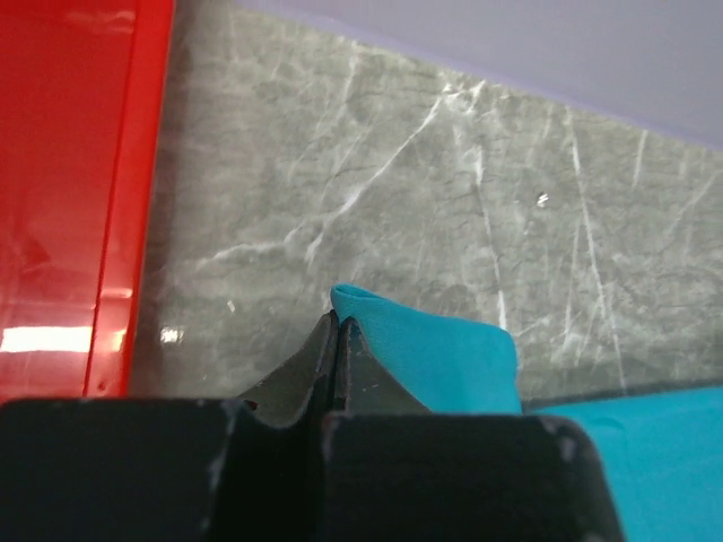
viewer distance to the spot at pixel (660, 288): 0.38 m
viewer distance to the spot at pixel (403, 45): 0.32 m
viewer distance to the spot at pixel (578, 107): 0.38 m
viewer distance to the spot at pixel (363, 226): 0.29 m
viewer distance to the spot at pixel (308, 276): 0.27 m
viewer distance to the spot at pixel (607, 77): 0.35 m
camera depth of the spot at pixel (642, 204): 0.39 m
